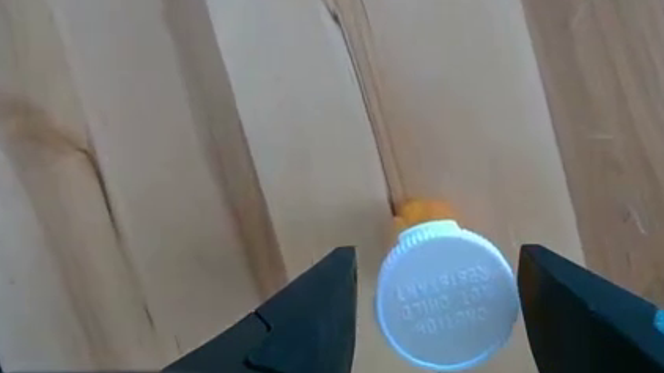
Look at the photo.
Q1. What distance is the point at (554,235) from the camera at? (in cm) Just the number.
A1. 14.8

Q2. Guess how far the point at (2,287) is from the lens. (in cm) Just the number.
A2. 16.9

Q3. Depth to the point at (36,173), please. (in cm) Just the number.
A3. 16.4

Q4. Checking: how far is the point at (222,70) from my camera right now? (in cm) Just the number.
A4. 15.3

